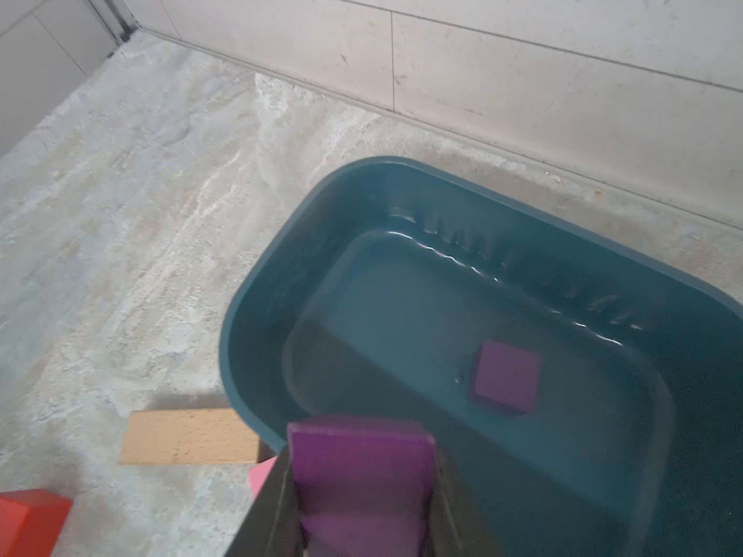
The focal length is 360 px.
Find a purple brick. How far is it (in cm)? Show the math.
Position in the image: (506, 366)
Edge pixels: (474, 372), (537, 383)
Size in the image = √((537 - 474)² + (383 - 372)²) = 64 px
True size ≈ 3.3 cm
Depth = focal length × true size / size in the image = 360 × 3.3 / 64 = 18.6 cm
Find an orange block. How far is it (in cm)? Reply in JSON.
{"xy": [20, 522], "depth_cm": 19.8}
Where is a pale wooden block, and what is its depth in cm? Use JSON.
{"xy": [168, 436], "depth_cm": 22.1}
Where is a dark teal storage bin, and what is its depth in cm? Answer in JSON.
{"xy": [658, 456], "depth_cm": 19.2}
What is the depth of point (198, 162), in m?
0.340
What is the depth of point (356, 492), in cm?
7.4
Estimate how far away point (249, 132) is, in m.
0.347
